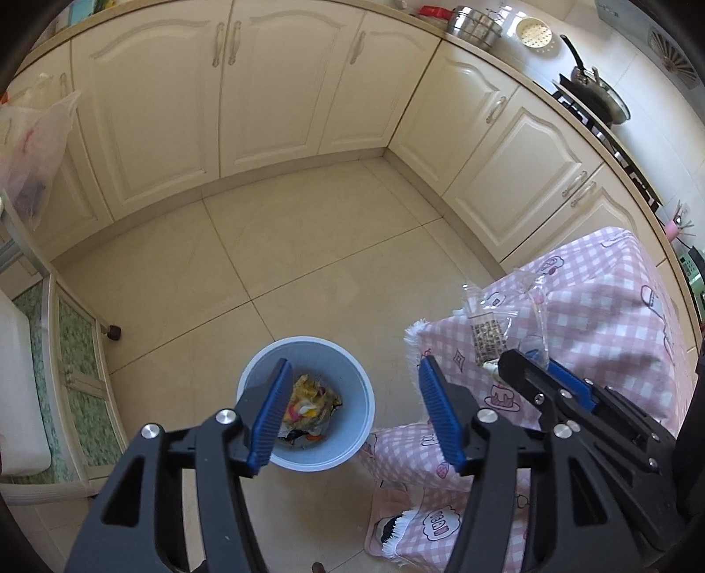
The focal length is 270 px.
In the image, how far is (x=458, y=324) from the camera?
1.175 feet

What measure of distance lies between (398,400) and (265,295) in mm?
506

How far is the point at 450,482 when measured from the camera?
26.8 cm

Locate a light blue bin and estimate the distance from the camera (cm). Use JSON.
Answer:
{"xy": [358, 419], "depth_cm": 48.9}

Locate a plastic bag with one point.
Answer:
(31,146)

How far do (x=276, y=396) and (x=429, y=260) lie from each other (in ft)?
3.406

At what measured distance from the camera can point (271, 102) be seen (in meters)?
0.691

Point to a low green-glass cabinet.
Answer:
(75, 397)

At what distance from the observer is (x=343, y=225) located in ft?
3.313

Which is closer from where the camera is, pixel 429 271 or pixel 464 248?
pixel 429 271

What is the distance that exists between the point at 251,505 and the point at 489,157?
1412 millimetres

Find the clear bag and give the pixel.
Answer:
[487,326]

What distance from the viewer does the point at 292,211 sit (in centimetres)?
96.8

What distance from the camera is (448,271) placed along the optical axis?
106.8cm

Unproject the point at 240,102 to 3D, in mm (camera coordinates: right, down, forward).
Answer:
(-351, -587, 624)

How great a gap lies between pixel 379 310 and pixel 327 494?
1.926ft

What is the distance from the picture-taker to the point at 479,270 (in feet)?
3.713

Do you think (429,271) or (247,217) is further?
(429,271)

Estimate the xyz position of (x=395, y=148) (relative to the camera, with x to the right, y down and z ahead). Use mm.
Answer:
(210, -746, 1241)

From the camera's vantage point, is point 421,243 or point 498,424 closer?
point 498,424

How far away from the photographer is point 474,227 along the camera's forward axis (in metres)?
1.112
